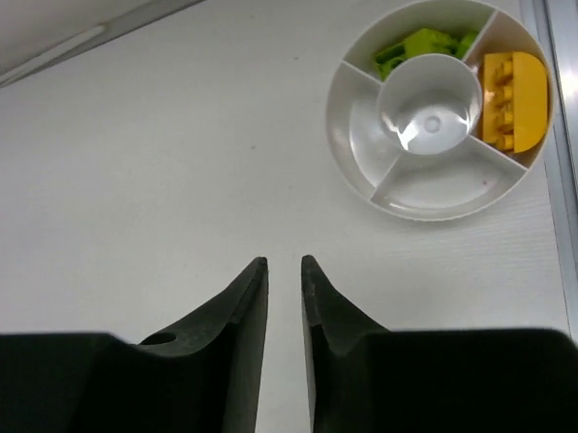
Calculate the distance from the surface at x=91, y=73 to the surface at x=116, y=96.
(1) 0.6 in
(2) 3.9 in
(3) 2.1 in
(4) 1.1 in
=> 3
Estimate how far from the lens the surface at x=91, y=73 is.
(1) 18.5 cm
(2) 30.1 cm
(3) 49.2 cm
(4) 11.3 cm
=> 3
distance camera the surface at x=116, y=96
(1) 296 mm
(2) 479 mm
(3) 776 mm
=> 2
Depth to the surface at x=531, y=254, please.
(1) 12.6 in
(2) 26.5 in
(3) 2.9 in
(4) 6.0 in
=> 1
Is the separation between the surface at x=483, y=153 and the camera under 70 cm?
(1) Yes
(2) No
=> 1
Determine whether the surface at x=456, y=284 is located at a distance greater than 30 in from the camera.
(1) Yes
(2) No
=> 2
